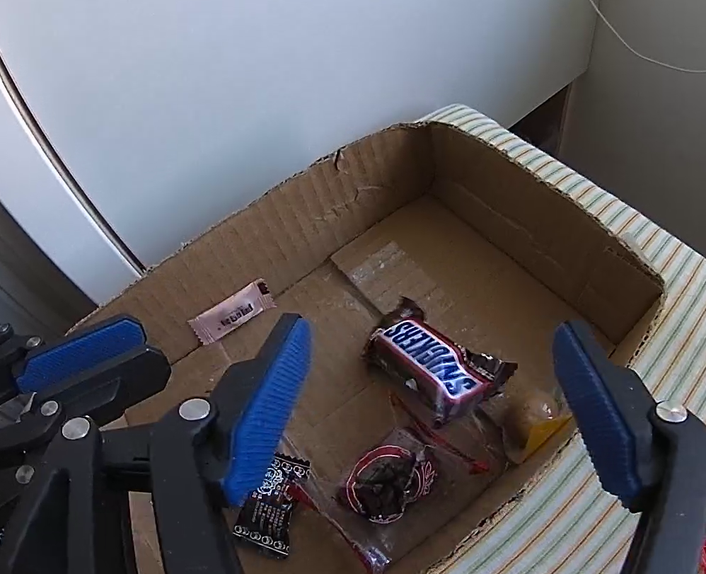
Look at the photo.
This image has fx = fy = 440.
[request] Has the spot at pixel (225, 439) got more than 2 in of space between it and the camera? Return JSON.
[reply] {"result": true}
[request] Tell me the depth offset from the spot at pixel (129, 325) to the spot at pixel (424, 257). [inches] Round it. Return JSON.
[reply] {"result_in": 4}
[request] I'm trying to tell which is farther from the camera, the spot at pixel (684, 21) or the spot at pixel (193, 326). Return JSON.
[reply] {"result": "spot at pixel (684, 21)"}
[request] Which lies at the greater depth: the spot at pixel (238, 381) or the spot at pixel (495, 387)? Return JSON.
[reply] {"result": "spot at pixel (495, 387)"}
[request] Find the real distance, not the image one, between the spot at pixel (129, 325) and the spot at pixel (424, 257). [inches] Round it. Return JSON.
[reply] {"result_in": 6}
